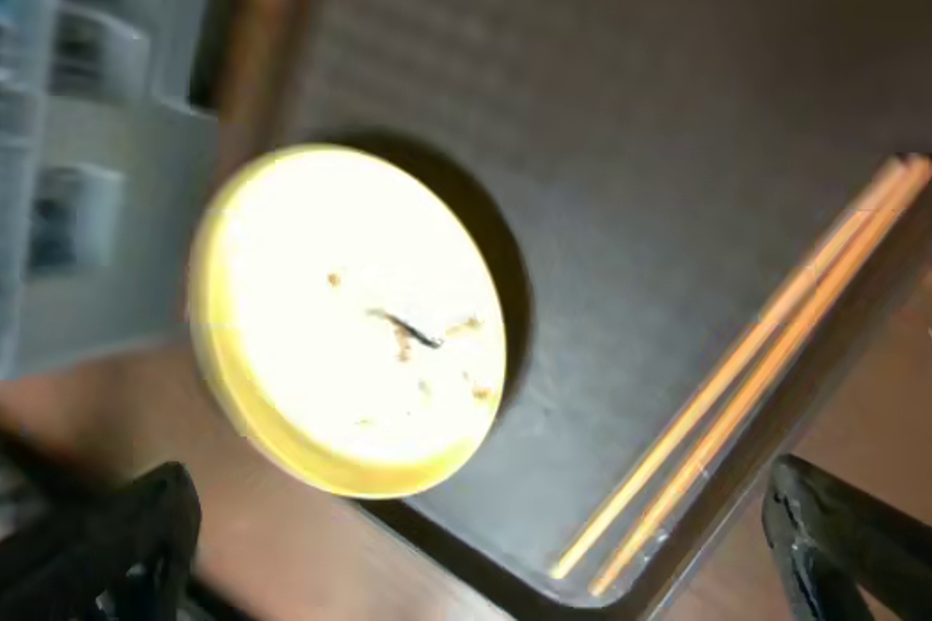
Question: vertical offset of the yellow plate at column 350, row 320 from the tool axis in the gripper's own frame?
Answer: Down: 70 mm

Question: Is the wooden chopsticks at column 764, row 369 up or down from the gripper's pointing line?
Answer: Down

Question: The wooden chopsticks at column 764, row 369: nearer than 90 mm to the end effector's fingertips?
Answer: Nope

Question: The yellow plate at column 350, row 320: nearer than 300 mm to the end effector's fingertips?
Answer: Yep

